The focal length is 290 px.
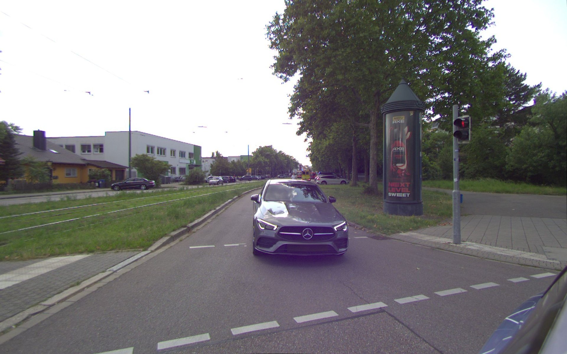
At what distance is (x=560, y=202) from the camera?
52.2 ft

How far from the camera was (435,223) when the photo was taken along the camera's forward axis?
9759 millimetres

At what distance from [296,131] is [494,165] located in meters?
24.1

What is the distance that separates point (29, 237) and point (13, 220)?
466 centimetres

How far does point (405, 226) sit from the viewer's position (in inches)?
346

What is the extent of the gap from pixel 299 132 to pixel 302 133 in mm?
660

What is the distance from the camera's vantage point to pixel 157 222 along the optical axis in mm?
8270

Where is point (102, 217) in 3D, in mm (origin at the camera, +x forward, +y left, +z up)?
(10489, 6337, -1522)

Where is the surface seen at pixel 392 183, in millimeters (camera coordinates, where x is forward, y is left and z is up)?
(11748, -4530, -403)

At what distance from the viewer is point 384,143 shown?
12177 millimetres

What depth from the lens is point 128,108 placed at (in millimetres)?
42547

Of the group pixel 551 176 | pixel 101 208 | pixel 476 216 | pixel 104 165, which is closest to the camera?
pixel 476 216

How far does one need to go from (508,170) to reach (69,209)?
3918 cm

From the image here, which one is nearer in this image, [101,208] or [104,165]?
[101,208]

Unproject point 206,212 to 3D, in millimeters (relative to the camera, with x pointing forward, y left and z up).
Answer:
(11153, 2789, -1413)

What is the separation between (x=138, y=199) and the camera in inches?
737

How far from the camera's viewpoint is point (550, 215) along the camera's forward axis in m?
11.4

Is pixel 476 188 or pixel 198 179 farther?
pixel 198 179

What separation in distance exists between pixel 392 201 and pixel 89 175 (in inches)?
1575

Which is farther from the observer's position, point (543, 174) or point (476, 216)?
point (543, 174)

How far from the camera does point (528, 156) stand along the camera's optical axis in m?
27.3

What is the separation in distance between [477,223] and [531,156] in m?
25.0

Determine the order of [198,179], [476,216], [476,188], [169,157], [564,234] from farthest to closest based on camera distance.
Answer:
[169,157] → [198,179] → [476,188] → [476,216] → [564,234]
